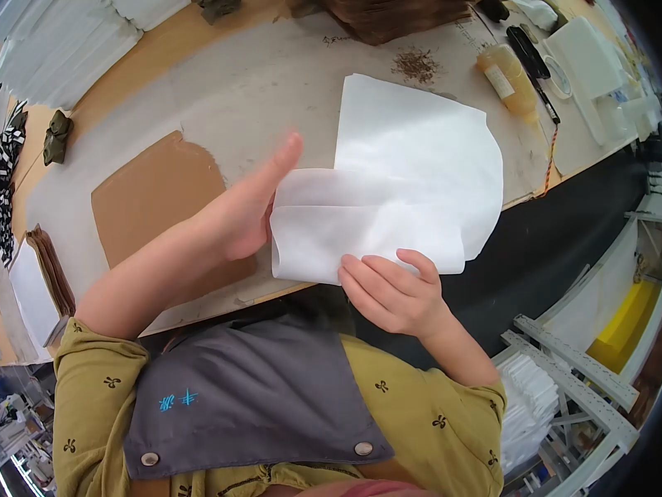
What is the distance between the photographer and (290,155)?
18.4 cm

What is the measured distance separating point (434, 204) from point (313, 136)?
0.159 m

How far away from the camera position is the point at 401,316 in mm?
238

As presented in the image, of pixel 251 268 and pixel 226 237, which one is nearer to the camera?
pixel 226 237

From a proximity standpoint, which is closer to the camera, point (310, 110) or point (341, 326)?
point (310, 110)

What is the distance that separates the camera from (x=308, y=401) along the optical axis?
200 millimetres

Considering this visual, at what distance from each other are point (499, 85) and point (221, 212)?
0.386 m

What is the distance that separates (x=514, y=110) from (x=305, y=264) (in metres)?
0.373

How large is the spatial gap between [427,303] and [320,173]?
0.553ft

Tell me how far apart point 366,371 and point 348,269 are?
0.361 ft

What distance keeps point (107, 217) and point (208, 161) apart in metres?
0.196

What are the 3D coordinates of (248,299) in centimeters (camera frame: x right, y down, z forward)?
(-9.9, 6.2, 29.5)

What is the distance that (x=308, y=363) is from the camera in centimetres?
24.1

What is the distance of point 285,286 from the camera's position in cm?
29.7

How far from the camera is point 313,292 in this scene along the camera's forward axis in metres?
0.484

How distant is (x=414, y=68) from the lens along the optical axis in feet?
0.872

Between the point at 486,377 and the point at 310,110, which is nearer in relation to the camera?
the point at 310,110

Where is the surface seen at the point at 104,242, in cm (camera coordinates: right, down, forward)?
(-34.6, -0.7, 27.7)

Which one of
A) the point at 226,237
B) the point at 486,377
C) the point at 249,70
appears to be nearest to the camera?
the point at 226,237

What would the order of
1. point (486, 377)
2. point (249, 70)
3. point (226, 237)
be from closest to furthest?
point (226, 237) < point (249, 70) < point (486, 377)

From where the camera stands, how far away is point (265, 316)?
34.0 centimetres

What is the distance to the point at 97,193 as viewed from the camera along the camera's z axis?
0.880ft

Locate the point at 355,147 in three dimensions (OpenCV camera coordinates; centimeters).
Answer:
(2.9, -11.2, 26.9)
